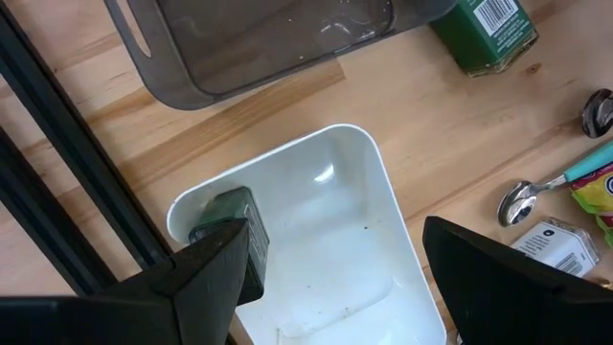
How far away does the surface at (x=137, y=298) sit from the point where this was shot (millimeters)? A rough figure will do. Just the number. Answer: 56
What's the camera depth reading for the white tray at pixel (x=316, y=200) (millimeters)? A rough figure will do. Just the number. Answer: 277
I'd like the distance from the camera to the surface at (x=383, y=331). In millimeters, please. A rough figure will do. Just the number. Answer: 313
how far away is the surface at (x=193, y=251) from the camera in this shot
In millimeters, please. A rough figure will do. Just the number. Answer: 78
Taking 600 mm as the threshold, is the surface at (x=215, y=64) beyond it from the camera? Answer: No
Roughly how far is the white tray at pixel (x=316, y=200) from the surface at (x=329, y=181) in the actual scene (millimeters)? A rough figure will do. Just the number. Answer: 21
From the camera's point of view, which is nearer: the surface at (x=445, y=17) or the surface at (x=283, y=310)? Answer: surface at (x=445, y=17)
